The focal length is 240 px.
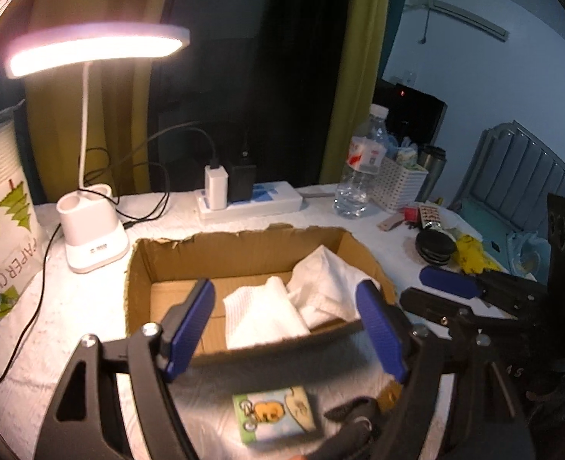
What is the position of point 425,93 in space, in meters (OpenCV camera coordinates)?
(1.114, -1.047, 1.340)

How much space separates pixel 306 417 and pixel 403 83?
7.244 feet

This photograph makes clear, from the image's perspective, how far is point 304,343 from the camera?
7.91 inches

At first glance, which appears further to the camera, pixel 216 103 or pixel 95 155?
pixel 216 103

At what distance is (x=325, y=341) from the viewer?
238 millimetres

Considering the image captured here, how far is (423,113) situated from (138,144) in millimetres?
1852

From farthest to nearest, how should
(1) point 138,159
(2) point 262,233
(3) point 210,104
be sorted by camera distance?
(3) point 210,104
(1) point 138,159
(2) point 262,233

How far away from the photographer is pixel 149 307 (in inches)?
8.62

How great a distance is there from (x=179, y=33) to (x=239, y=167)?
23.0cm

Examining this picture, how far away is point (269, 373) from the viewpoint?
204 millimetres

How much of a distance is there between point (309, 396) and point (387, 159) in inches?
19.14

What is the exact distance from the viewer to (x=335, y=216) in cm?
45.7

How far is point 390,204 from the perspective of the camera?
499 millimetres

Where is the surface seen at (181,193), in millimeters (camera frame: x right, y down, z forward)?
(-189, -68, 407)

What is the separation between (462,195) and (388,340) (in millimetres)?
2241

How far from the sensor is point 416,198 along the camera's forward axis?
56.3cm

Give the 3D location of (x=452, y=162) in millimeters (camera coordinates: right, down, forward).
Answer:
(1502, -584, 1603)

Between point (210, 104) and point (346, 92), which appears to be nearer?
point (210, 104)

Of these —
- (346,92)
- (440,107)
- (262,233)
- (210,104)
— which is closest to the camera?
(262,233)

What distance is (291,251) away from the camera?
0.974ft

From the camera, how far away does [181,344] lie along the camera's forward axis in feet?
0.24

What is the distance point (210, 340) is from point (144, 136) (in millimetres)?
441

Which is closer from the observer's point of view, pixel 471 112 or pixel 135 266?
pixel 135 266
